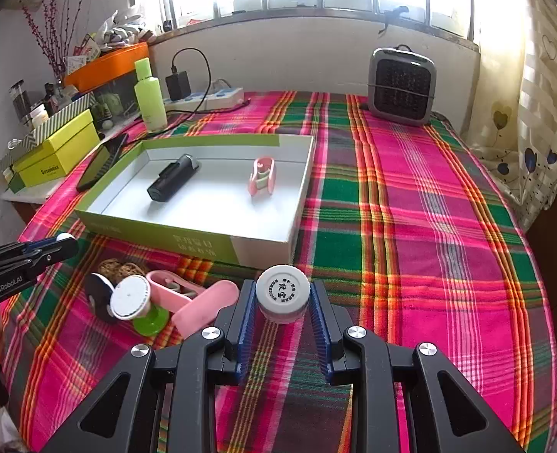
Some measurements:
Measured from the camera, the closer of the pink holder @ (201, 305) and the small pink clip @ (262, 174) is the pink holder.
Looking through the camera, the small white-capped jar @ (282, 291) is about 11.2 centimeters away.
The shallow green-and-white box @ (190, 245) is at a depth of 17.3 centimeters.
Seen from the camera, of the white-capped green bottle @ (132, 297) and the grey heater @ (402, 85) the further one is the grey heater.
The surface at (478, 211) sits 19.8 centimeters from the camera.
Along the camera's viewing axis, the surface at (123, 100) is 50.4 centimeters out.
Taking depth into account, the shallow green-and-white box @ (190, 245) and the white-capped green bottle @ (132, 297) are 6.1 centimeters apart.
